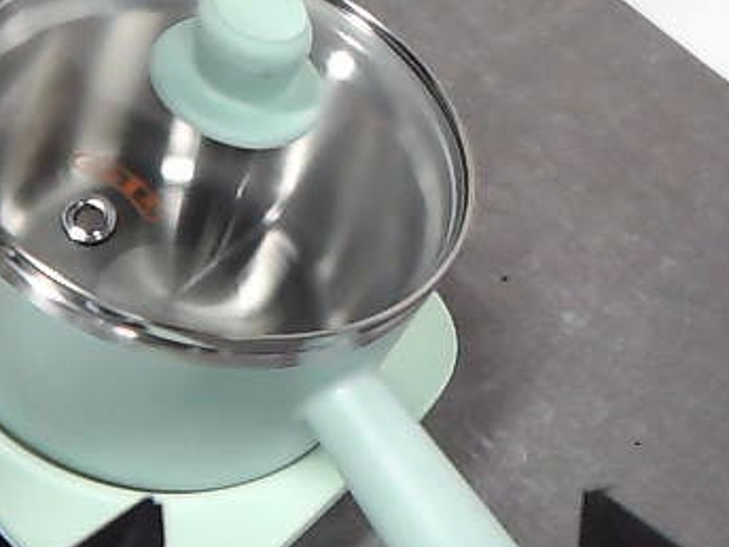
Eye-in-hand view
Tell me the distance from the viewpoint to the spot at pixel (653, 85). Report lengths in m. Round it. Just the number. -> 0.65
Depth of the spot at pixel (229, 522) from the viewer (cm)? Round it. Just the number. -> 31
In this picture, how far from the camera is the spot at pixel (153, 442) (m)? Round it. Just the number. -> 0.28
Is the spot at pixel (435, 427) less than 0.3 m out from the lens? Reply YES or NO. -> NO
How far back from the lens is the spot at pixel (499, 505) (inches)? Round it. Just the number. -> 16
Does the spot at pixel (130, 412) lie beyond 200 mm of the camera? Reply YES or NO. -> YES
